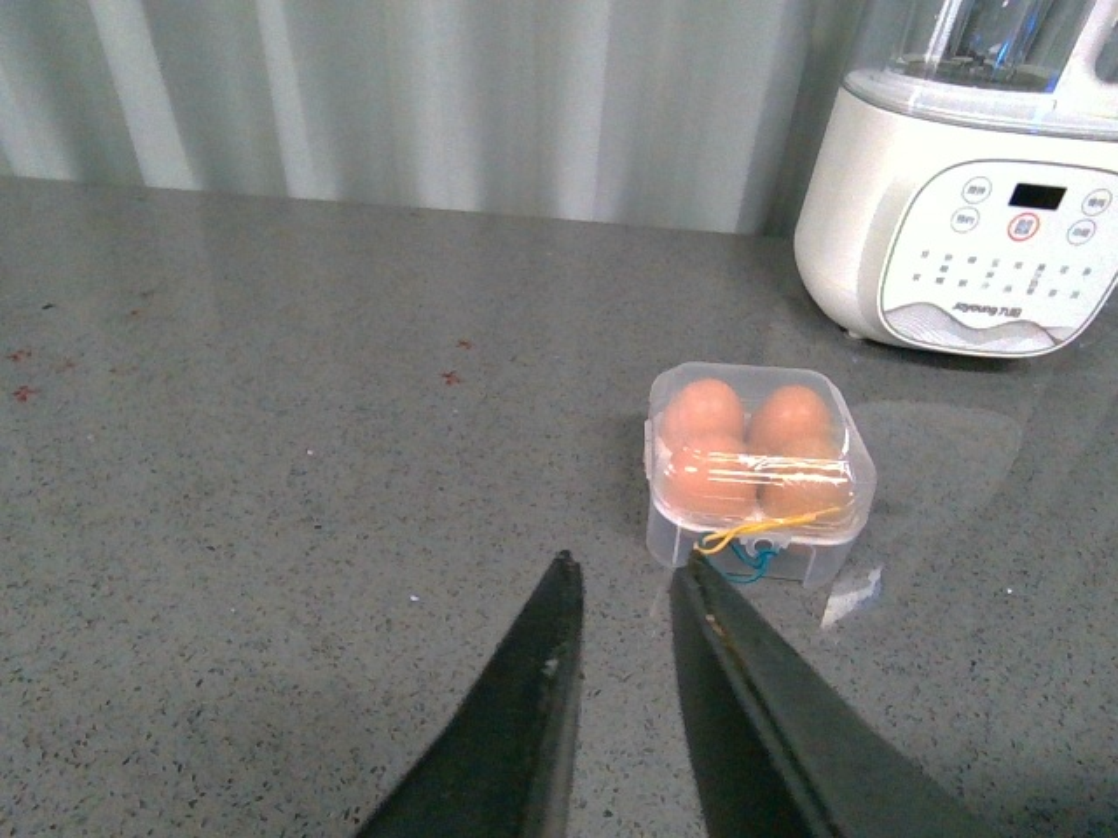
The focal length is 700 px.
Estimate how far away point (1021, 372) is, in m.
0.522
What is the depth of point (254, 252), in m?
0.617
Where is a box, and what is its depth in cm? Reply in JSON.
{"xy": [759, 461], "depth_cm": 31.5}
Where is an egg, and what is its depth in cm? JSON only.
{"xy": [704, 409], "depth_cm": 34.6}
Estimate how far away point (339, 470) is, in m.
0.375
